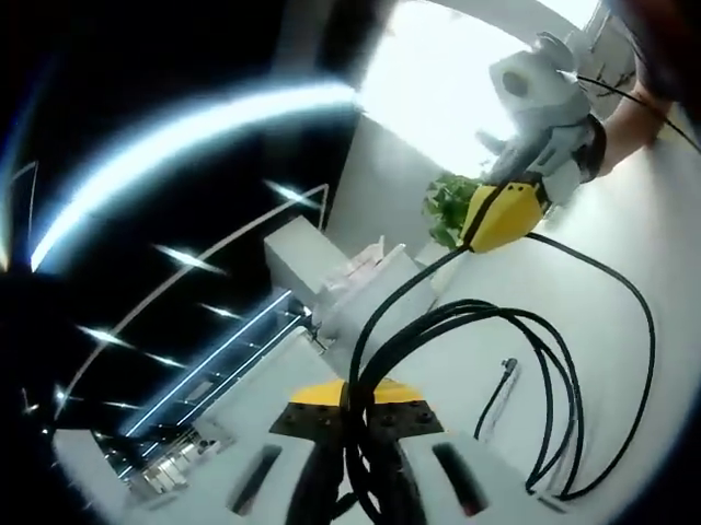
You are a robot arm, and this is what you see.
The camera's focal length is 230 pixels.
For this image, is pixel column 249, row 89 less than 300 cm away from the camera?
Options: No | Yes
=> Yes
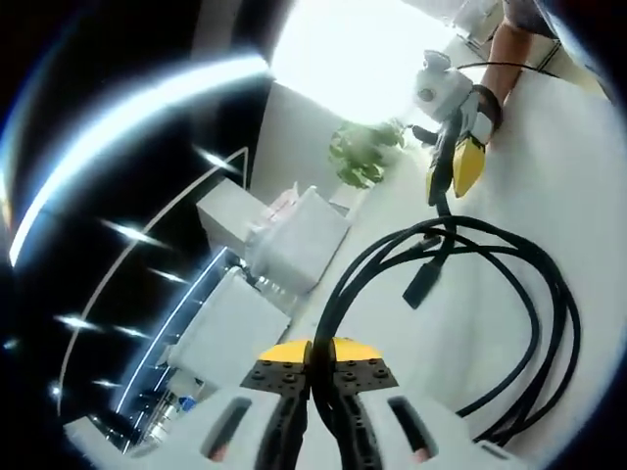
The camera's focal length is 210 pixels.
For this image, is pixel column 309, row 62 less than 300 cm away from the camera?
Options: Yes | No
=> Yes
